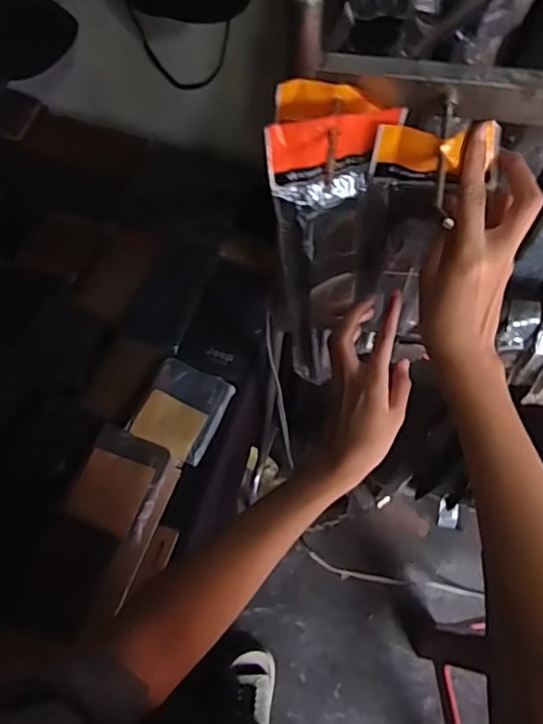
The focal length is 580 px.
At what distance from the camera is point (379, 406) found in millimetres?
491

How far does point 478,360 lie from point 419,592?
1.052 meters

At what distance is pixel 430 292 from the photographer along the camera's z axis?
1.274ft

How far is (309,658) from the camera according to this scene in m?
1.251

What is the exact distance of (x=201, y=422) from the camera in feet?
2.532

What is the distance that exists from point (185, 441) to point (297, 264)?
0.378 m

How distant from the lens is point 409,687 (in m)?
1.229

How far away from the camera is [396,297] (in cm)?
48.9

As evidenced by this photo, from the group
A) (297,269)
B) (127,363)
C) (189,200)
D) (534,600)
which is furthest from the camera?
(189,200)

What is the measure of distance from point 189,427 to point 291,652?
2.394 feet

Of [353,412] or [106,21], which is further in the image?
[106,21]

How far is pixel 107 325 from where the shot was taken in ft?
2.711

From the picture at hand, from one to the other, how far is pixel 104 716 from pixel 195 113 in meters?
0.861

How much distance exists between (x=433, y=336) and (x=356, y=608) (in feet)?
3.516

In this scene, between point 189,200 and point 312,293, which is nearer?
point 312,293

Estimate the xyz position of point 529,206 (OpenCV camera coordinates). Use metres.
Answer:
(0.159, -0.096, 0.352)

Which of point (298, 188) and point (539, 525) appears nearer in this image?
point (539, 525)

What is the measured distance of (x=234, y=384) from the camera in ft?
2.678

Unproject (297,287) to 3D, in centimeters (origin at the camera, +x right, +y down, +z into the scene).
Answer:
(2.1, -6.3, 48.2)

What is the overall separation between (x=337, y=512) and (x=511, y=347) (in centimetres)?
84.1

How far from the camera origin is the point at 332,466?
0.487 meters

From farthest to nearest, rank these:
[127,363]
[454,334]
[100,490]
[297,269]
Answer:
[127,363] > [100,490] > [297,269] > [454,334]

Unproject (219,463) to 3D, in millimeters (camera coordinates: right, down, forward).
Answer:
(-72, 138, 797)
